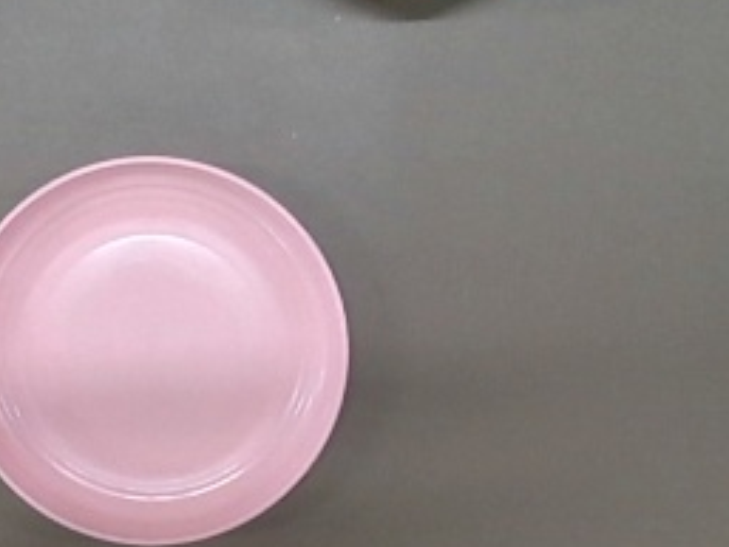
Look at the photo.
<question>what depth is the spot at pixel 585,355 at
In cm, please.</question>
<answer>59.9 cm</answer>
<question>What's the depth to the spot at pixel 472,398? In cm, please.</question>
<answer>59.2 cm</answer>
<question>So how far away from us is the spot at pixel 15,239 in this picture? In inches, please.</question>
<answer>21.0 in</answer>
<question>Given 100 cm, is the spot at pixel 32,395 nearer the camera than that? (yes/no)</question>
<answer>yes</answer>
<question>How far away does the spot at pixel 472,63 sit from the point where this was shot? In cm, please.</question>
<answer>57.6 cm</answer>
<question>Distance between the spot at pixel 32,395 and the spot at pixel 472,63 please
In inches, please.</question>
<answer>11.1 in</answer>
